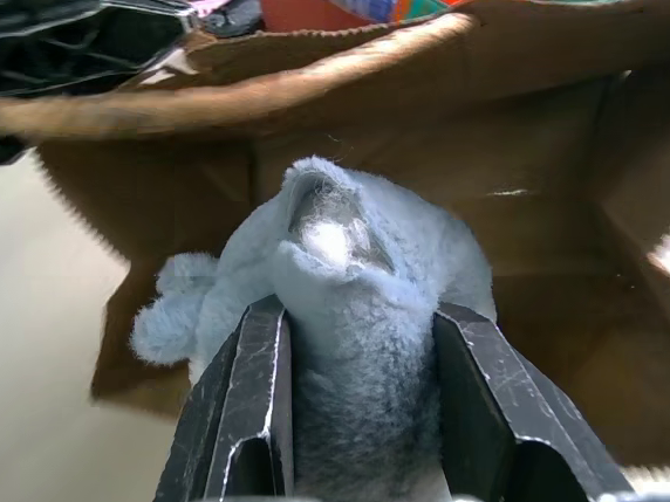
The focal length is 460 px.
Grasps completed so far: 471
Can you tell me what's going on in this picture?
A black two-fingered gripper is holding a fuzzy, pale blue plush item with an opening in it, in front of what looks like a brown paper bag.
is the surface at column 430, row 437 closer than 0.1 m to the camera
Write 1 for yes and 0 for no.
1
Ranking the surface at column 313, row 193 and the surface at column 524, row 406 by distance from the camera, which comes out farther?
surface at column 313, row 193
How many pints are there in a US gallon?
8 pints
Where along the depth axis is the surface at column 431, row 281, counting from the camera? [m] Leave out the unit.
0.09
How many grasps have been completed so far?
So far, 471 grasps have been completed.
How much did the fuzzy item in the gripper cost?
Can't tell from the photo.
Camera-to-point near column 348, row 294 range? [m] Leave out the unit.
0.08
